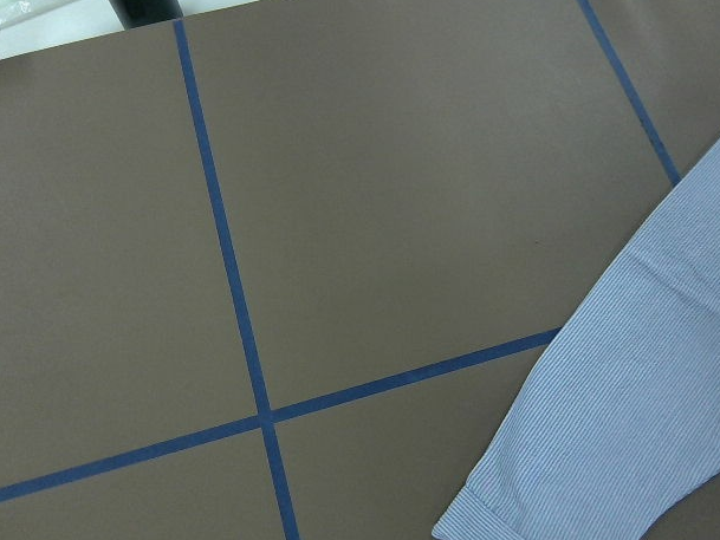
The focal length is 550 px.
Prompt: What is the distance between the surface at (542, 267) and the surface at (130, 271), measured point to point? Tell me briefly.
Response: They're about 13.8 inches apart.

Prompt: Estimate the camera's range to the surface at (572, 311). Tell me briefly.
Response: The camera is 18.2 inches from the surface at (572, 311).

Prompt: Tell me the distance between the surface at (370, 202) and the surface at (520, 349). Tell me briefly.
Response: That's roughly 7.0 inches.

